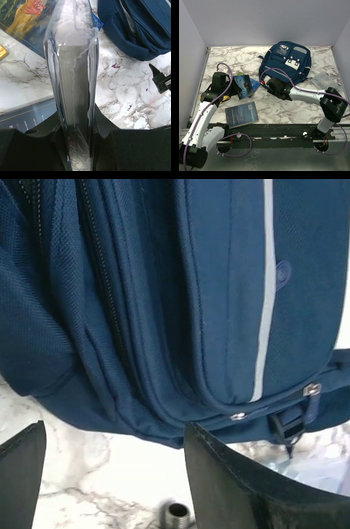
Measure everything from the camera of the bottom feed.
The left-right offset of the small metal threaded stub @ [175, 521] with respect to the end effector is 45 millimeters right.
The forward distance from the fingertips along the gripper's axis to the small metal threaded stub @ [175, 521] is 11 millimeters.
